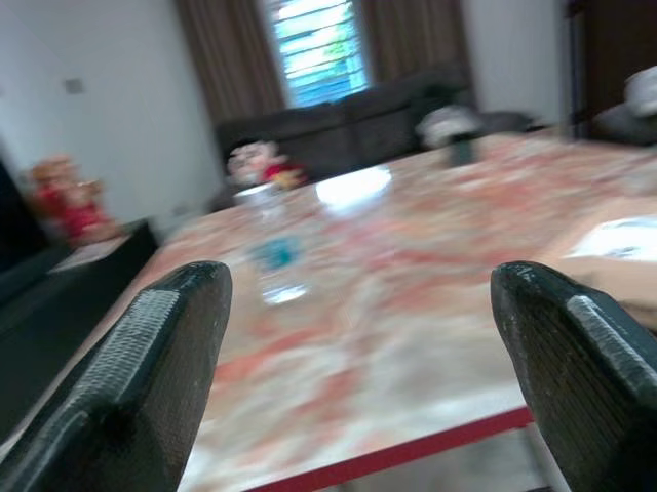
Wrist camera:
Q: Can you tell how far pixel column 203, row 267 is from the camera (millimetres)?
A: 91
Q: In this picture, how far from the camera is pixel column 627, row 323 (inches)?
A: 2.5
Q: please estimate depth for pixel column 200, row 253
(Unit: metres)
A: 0.788
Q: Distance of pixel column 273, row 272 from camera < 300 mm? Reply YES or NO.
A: NO
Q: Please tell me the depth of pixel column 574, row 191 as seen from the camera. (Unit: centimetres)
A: 60.9
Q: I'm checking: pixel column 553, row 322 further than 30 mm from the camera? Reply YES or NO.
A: YES
